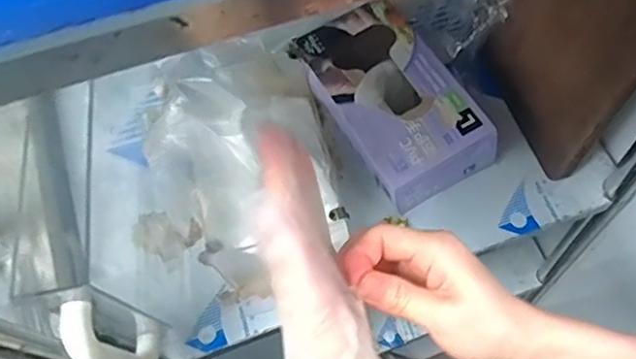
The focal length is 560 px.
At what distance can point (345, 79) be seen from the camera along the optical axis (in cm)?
60.7

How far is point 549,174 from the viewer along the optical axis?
0.601 m

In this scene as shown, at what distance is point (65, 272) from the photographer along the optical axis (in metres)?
0.612

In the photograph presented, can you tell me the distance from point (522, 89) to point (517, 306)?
0.379 meters

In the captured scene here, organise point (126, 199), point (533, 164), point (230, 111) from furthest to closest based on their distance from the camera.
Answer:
1. point (126, 199)
2. point (533, 164)
3. point (230, 111)

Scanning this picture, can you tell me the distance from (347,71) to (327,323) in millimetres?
399

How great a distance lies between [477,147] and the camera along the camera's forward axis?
1.893 feet

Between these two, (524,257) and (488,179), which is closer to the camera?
(488,179)

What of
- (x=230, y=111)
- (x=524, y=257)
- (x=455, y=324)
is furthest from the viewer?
(x=524, y=257)

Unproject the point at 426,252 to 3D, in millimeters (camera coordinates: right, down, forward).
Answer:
(59, 39, 296)

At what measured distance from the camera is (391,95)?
589mm

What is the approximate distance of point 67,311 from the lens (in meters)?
0.423

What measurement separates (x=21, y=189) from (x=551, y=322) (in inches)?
22.64

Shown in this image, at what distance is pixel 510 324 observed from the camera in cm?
28.6

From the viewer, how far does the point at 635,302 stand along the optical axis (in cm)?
66.2

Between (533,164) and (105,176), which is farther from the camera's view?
(105,176)

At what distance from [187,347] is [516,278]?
0.574 metres

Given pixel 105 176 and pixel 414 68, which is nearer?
pixel 414 68

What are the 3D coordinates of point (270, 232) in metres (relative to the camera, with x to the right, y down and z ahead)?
(-0.020, 0.023, 0.246)

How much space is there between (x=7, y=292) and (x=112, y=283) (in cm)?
9.4

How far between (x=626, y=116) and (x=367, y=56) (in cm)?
28.1

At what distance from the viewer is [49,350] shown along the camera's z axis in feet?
1.502

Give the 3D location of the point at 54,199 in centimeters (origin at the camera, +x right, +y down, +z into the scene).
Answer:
(-28.4, 2.3, 66.1)
